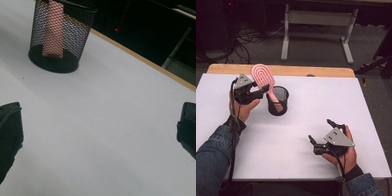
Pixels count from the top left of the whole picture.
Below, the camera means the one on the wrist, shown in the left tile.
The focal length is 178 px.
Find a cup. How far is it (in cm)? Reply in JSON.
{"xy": [60, 37], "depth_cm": 23.6}
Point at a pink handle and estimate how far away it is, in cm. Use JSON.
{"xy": [53, 28], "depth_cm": 22.8}
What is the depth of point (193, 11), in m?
1.223
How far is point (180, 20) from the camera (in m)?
0.982
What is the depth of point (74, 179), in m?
0.148
